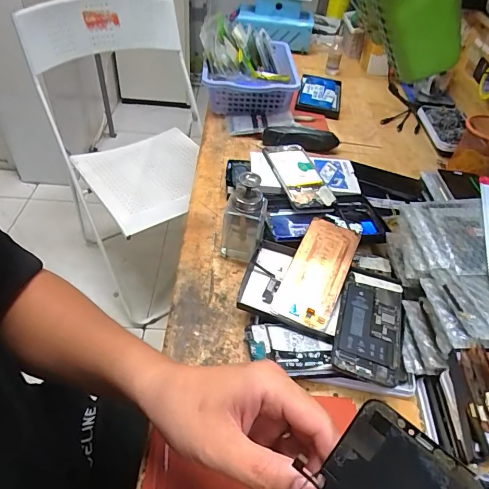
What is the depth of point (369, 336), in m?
0.448
